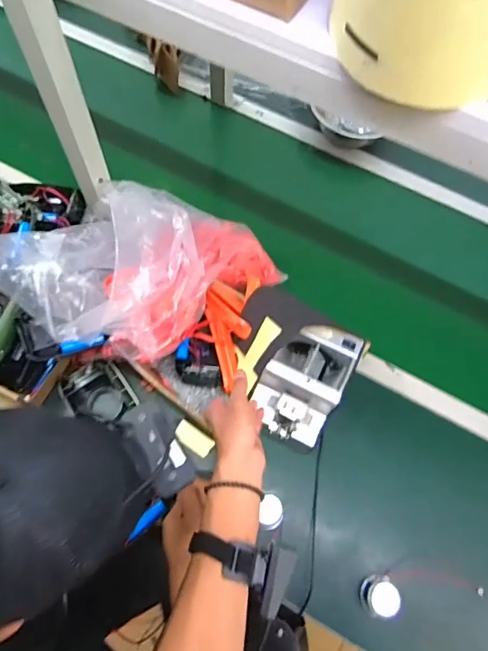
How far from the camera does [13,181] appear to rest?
3.054 feet

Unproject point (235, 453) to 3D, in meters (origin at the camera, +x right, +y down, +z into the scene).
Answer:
(-0.010, 0.145, 0.502)

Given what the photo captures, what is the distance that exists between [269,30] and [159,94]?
762 mm

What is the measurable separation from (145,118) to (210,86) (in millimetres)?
207

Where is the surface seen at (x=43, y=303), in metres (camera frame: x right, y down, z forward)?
(-0.286, -0.032, 0.636)

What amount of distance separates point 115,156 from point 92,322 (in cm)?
46.9

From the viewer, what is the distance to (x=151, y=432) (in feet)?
1.60

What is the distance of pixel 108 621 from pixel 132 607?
0.171 ft

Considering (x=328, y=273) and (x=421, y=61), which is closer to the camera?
(x=421, y=61)

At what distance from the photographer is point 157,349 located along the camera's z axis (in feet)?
2.40

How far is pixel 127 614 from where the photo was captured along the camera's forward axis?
0.81 m

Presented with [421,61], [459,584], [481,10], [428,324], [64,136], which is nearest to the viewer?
[481,10]

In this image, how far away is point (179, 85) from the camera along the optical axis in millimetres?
1052

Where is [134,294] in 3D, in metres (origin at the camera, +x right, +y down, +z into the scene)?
(-0.170, -0.048, 0.698)

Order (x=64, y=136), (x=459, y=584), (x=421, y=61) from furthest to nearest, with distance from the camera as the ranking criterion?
(x=459, y=584), (x=64, y=136), (x=421, y=61)

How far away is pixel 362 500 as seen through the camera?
75.1 centimetres

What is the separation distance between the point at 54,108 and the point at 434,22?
498 millimetres

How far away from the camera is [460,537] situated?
0.79 m

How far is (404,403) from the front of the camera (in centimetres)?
81.3

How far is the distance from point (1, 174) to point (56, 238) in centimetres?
31.8

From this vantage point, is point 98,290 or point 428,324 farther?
point 428,324

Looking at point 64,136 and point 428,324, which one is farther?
point 428,324

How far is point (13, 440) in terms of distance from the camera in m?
0.35
